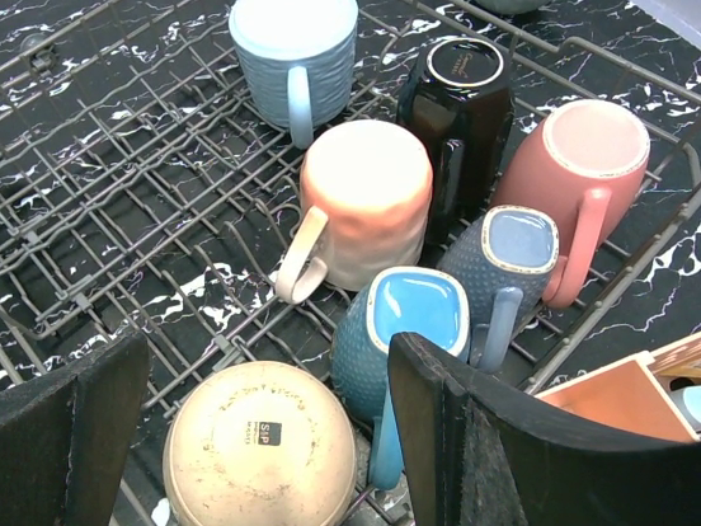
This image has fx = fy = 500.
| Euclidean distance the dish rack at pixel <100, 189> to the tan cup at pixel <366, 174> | 26.5 cm |
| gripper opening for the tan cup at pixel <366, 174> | 8.1 cm |
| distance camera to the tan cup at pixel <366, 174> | 30.1 cm |
